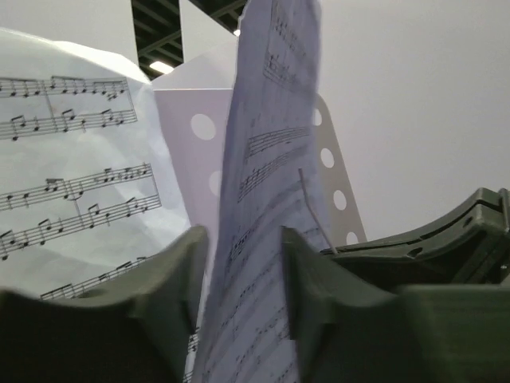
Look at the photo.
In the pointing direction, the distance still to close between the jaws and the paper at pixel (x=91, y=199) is 2.2 centimeters.
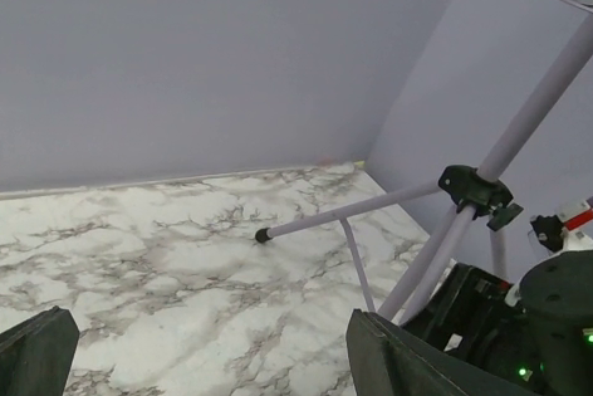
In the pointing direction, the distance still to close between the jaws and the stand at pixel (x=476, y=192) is 23.5 centimeters.
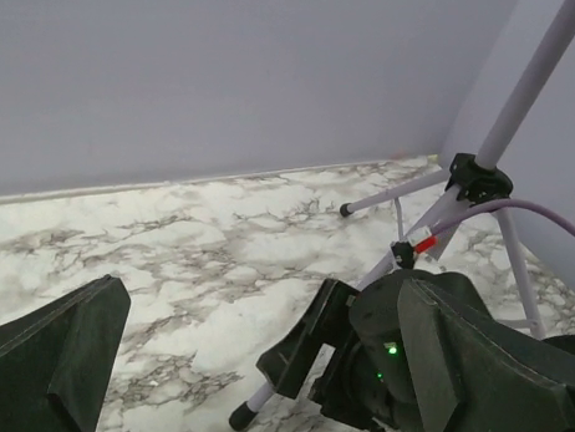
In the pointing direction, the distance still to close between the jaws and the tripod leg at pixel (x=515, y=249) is 20.8 centimeters.
